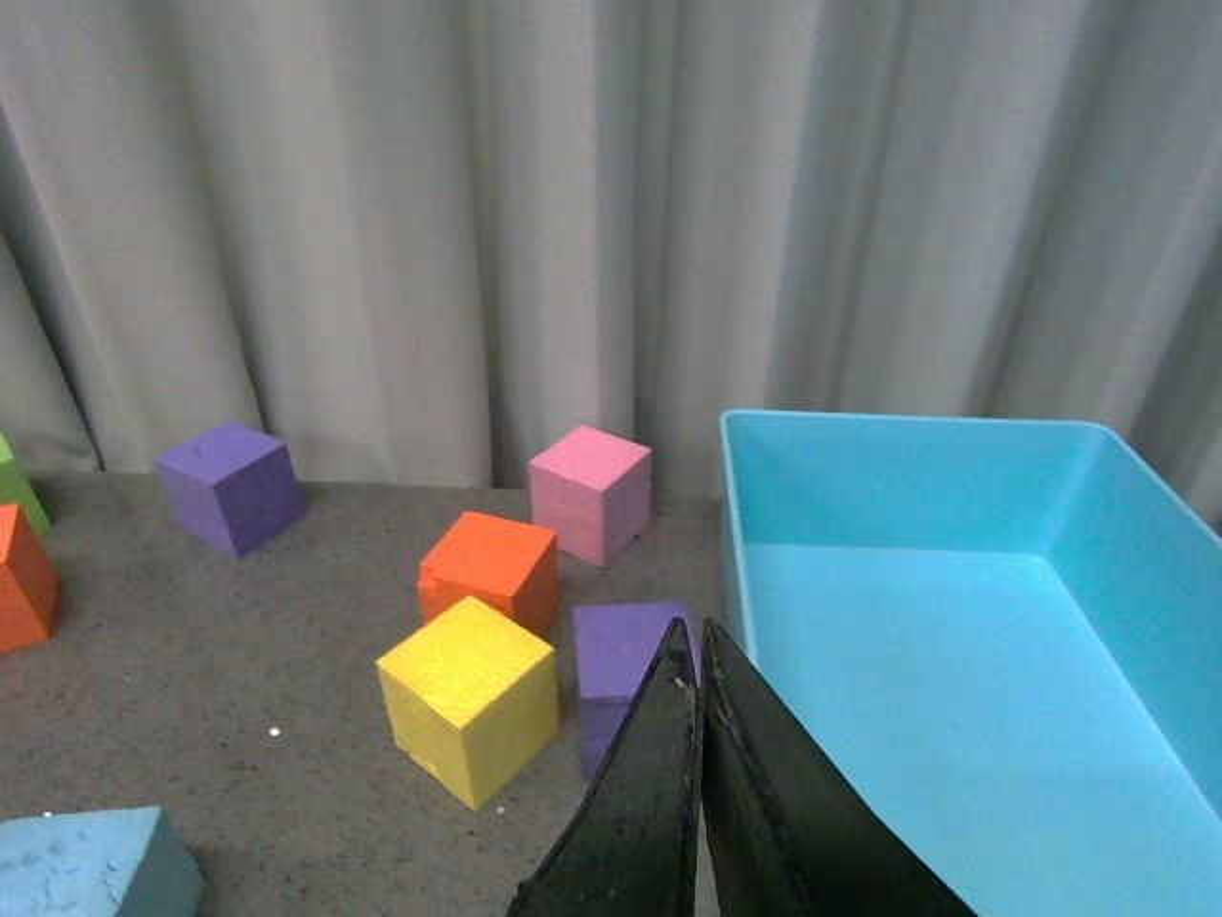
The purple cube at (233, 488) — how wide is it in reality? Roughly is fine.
roughly 84 millimetres
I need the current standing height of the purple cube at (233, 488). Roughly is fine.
roughly 61 millimetres
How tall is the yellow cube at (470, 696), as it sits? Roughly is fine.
roughly 68 millimetres
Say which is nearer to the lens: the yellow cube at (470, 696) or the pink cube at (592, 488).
the yellow cube
